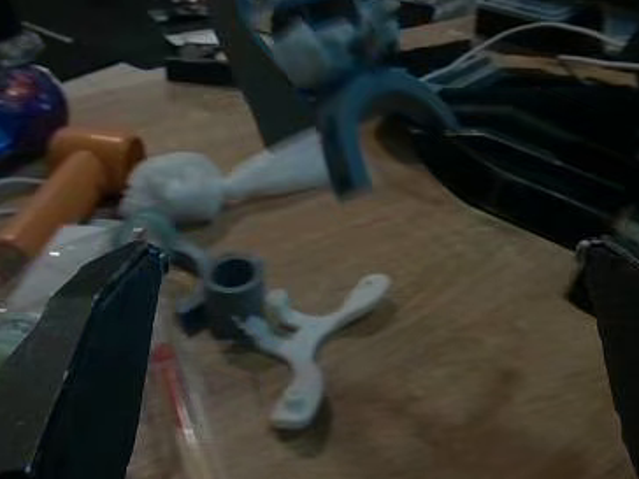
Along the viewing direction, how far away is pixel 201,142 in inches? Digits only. 20.7
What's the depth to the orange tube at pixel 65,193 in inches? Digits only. 16.1
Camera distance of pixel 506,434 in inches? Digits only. 12.1
